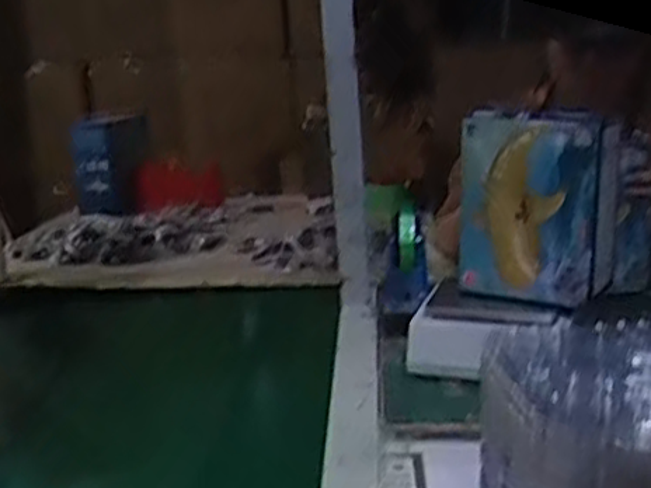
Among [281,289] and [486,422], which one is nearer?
[486,422]

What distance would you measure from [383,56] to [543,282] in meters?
0.364

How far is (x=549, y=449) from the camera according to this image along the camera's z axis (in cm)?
47.4

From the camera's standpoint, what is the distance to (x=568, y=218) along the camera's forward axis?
3.241ft

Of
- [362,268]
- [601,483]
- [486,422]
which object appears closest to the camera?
[601,483]

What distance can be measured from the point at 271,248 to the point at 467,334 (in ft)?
1.936

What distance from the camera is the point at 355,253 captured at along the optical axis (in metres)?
1.215

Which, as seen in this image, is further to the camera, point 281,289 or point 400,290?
point 281,289

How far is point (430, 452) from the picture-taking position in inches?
32.59

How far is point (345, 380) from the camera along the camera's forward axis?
968mm

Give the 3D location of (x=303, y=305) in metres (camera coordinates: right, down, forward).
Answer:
(-0.034, 0.094, 1.371)

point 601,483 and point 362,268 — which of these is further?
point 362,268

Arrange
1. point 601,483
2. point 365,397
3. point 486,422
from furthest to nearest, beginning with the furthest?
point 365,397 → point 486,422 → point 601,483

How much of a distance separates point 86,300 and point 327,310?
0.399 meters

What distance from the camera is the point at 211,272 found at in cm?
135.7

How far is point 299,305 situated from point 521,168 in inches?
19.97

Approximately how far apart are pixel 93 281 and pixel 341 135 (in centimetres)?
45.3

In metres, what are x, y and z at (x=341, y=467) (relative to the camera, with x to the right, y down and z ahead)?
(0.014, 0.201, 0.800)

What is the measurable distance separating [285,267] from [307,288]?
8.8 centimetres

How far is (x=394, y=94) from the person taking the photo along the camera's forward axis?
1157 millimetres

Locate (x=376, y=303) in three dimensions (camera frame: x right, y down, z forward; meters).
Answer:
(0.069, 0.080, 1.201)

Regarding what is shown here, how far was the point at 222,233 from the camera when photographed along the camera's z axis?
160.9 centimetres

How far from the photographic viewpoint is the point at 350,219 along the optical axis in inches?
47.32
